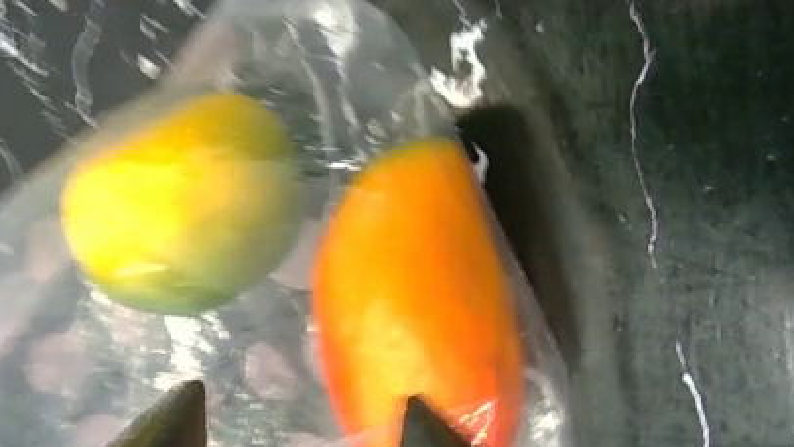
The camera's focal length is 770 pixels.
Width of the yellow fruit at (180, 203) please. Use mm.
Probably around 72 millimetres.
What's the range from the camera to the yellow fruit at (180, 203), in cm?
It's about 21.2 centimetres away.
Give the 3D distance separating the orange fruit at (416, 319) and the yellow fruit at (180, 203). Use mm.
72 millimetres or so.
